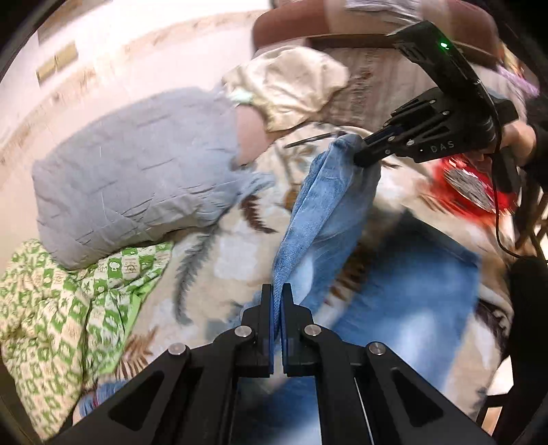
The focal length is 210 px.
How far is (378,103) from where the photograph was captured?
47.0cm

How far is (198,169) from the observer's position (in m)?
0.378

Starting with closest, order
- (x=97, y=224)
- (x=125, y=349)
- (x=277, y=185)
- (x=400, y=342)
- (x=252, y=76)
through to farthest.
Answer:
(x=400, y=342) → (x=125, y=349) → (x=97, y=224) → (x=277, y=185) → (x=252, y=76)

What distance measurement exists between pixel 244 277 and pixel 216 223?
0.490ft

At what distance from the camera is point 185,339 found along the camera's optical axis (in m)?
0.277

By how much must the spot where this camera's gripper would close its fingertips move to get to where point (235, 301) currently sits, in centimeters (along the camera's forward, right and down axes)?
(17.5, -5.7, 6.6)

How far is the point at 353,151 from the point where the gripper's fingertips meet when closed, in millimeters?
156

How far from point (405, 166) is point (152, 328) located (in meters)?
0.619

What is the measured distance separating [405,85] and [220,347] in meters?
0.685

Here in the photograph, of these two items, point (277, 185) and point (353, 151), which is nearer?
point (353, 151)

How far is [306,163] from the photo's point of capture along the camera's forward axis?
50.0 centimetres

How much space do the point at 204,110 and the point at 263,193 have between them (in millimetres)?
255

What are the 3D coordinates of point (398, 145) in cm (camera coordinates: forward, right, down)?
(14.9, 11.0, -7.9)

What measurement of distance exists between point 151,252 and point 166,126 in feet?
0.895

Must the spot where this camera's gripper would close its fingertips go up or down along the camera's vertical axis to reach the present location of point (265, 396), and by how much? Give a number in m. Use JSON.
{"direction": "down", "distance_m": 0.149}

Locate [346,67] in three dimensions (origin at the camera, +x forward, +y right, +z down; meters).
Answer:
(0.503, 0.243, -0.558)

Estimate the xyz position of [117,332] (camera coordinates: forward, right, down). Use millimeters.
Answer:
(284, -293, 184)

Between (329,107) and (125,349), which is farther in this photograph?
(329,107)

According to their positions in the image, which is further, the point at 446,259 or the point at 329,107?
the point at 329,107

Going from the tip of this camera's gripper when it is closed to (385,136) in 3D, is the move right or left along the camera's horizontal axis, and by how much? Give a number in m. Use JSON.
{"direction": "right", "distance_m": 0.111}

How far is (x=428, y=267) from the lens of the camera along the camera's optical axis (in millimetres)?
212

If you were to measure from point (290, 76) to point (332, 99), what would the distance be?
157mm

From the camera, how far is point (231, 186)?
0.416 meters

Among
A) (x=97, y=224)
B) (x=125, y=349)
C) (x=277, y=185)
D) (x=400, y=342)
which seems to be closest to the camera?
(x=400, y=342)

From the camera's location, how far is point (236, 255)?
36.7 cm

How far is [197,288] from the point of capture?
0.339m

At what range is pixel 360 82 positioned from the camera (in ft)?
1.596
